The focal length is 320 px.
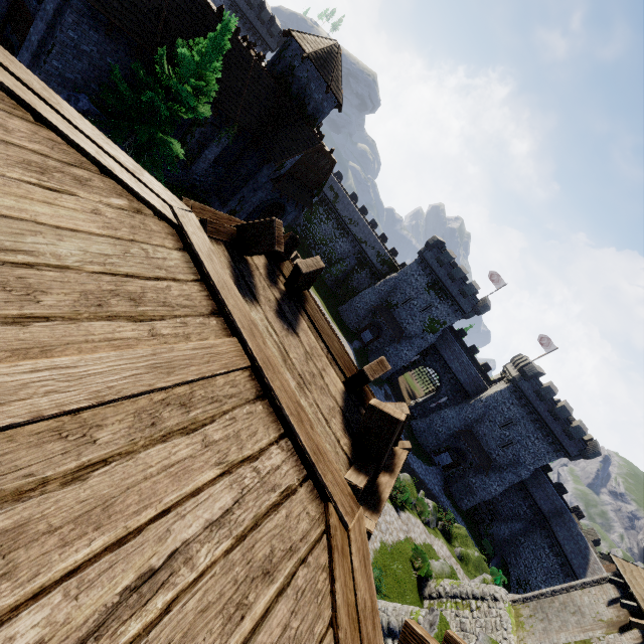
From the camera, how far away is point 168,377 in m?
1.69

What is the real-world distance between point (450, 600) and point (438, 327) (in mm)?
29978

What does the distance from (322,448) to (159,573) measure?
125cm

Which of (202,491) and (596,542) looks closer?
(202,491)

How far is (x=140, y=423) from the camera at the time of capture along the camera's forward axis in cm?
146

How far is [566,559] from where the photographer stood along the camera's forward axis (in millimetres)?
35281

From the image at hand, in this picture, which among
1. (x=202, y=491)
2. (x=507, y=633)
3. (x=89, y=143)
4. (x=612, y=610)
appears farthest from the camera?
(x=507, y=633)

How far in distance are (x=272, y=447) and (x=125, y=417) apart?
896 millimetres

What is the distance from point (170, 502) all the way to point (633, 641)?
21.3 meters

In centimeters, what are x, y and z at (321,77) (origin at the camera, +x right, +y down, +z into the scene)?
(-4, -1744, 2302)

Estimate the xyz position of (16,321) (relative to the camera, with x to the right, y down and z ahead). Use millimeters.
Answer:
(-1248, -2, 1315)

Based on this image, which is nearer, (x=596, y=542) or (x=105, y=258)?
(x=105, y=258)

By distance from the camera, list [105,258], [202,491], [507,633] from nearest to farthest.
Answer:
1. [202,491]
2. [105,258]
3. [507,633]

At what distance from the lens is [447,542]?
28.4 meters

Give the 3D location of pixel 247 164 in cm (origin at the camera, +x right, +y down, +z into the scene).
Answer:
(-566, -1188, 2430)

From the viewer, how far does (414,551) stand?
20.6 meters

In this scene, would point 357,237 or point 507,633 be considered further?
point 357,237

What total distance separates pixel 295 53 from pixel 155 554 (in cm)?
2901

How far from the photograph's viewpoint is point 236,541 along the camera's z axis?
1.52 meters

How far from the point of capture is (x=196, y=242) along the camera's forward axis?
8.41ft

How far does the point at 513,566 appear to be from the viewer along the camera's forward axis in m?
38.3

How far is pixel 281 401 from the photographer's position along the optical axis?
2.22m

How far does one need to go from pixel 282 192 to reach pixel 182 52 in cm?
1119
